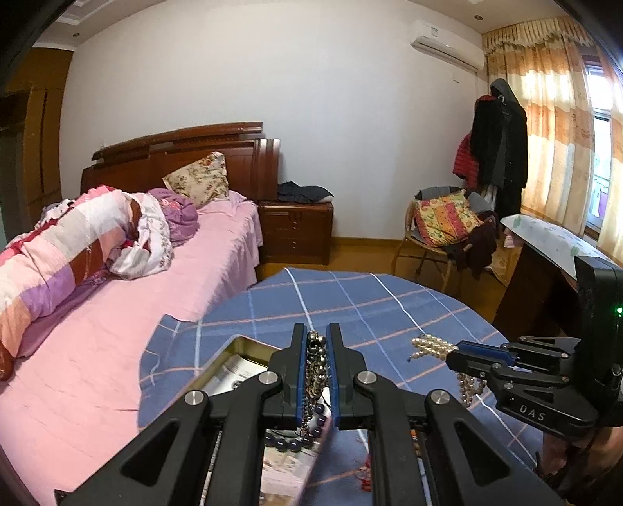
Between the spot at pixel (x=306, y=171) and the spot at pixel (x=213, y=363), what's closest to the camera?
the spot at pixel (x=213, y=363)
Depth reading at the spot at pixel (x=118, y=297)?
about 598 mm
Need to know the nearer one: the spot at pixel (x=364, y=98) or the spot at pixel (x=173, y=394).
the spot at pixel (x=173, y=394)
